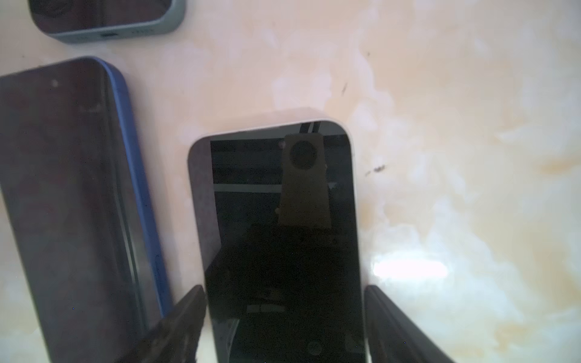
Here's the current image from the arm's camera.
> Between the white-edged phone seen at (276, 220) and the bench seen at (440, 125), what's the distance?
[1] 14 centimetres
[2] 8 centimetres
[2] 8 centimetres
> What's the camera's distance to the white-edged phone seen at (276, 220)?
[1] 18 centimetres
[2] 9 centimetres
[2] 9 centimetres
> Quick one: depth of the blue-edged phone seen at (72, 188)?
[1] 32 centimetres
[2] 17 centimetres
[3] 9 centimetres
[3] 9 centimetres
